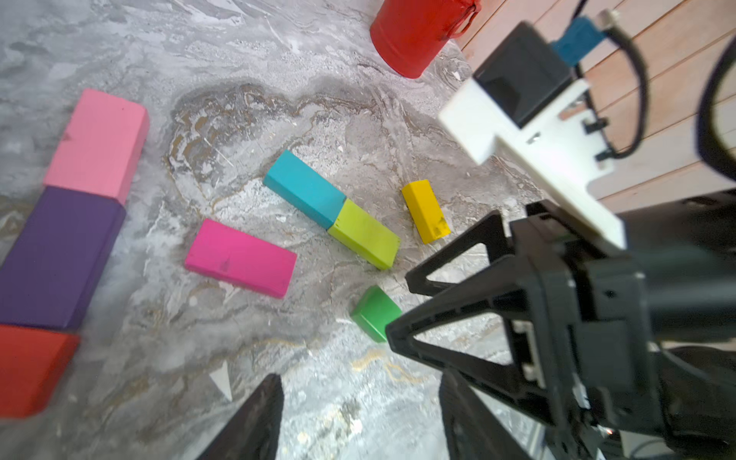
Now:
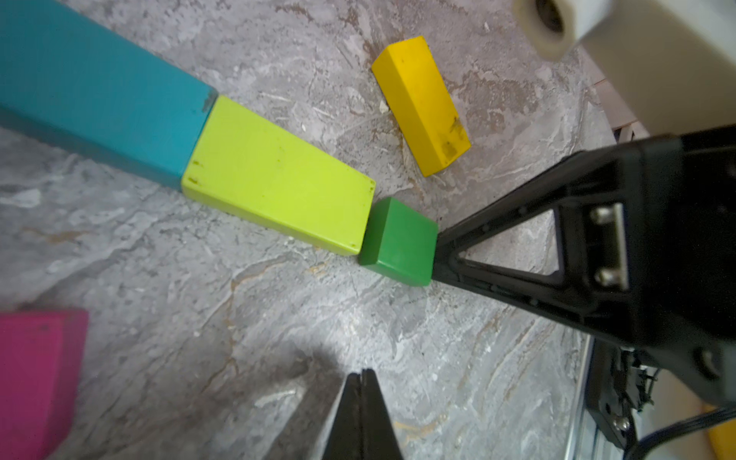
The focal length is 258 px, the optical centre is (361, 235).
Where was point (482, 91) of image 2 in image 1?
[463, 207]
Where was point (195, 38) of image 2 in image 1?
[335, 174]
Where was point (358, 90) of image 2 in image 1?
[394, 199]
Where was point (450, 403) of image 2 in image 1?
[430, 375]
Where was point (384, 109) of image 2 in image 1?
[405, 209]
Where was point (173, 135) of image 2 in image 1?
[330, 206]
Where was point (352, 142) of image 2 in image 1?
[388, 220]
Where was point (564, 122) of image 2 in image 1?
hidden
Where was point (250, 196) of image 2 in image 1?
[350, 231]
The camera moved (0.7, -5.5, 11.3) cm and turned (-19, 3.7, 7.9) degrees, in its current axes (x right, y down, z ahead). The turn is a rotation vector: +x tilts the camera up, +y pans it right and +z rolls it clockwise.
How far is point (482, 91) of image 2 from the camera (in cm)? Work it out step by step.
Match in image 1: (463, 207)
Lens distortion: small, but non-square pixels can throw off triangulation
Estimated depth ≈ 18.3 cm
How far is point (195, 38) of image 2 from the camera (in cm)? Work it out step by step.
Match in image 1: (335, 174)
Lens distortion: small, but non-square pixels can throw off triangulation
Estimated depth ≈ 8.9 cm
